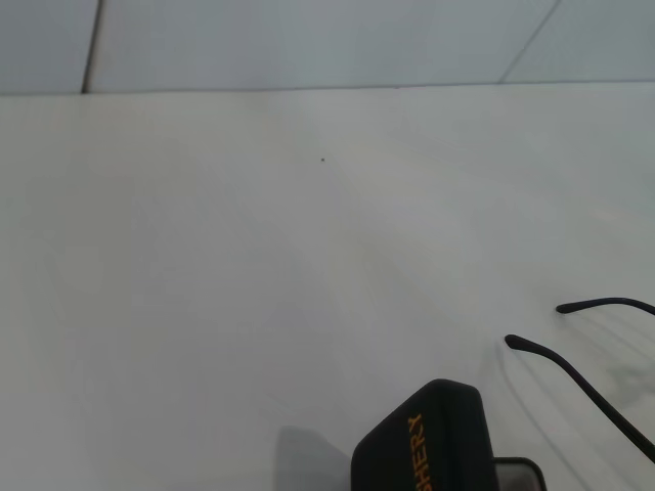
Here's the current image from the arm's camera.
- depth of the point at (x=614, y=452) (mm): 340
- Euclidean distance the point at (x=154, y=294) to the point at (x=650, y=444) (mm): 279
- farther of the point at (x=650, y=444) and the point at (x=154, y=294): point at (x=650, y=444)
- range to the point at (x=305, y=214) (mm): 371
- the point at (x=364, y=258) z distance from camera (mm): 366
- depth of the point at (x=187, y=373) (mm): 274
